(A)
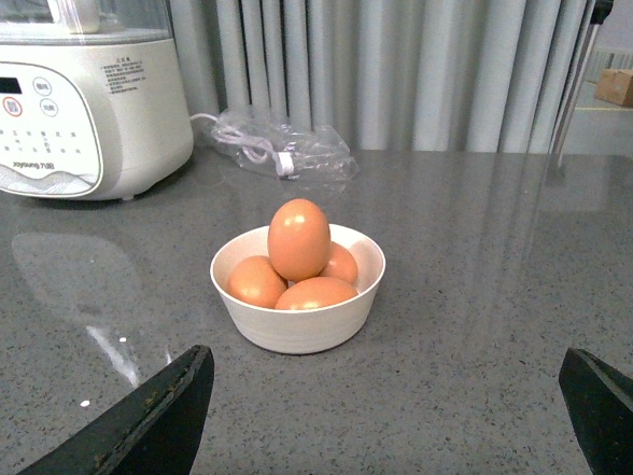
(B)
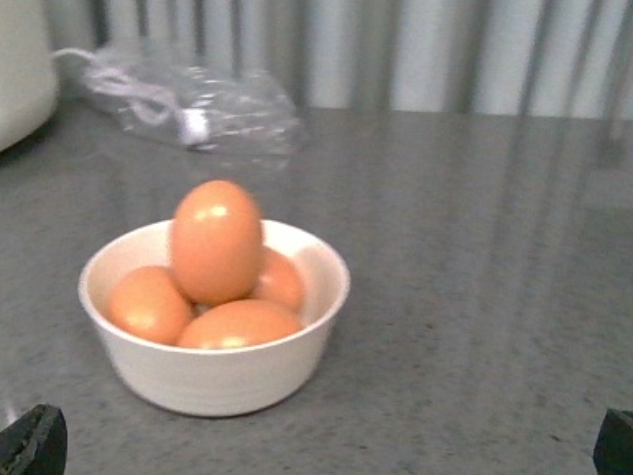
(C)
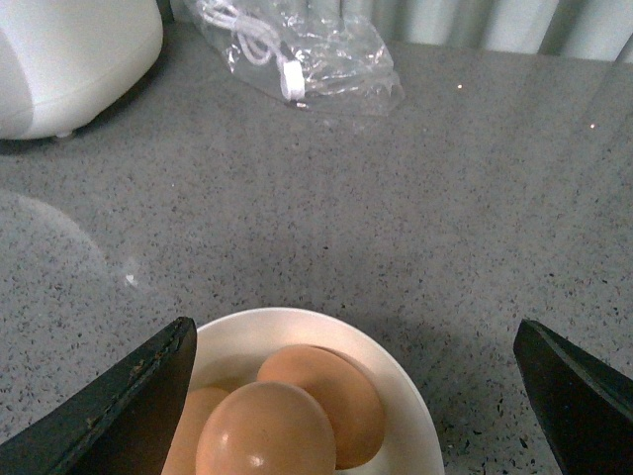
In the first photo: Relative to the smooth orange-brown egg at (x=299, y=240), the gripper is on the right.
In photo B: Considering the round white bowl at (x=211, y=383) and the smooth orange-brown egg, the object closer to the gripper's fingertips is the round white bowl.
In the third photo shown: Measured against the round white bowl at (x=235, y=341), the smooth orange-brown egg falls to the right in the image.
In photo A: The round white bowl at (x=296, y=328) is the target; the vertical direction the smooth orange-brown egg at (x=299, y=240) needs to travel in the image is down.
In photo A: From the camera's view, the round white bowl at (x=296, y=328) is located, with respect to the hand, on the left.
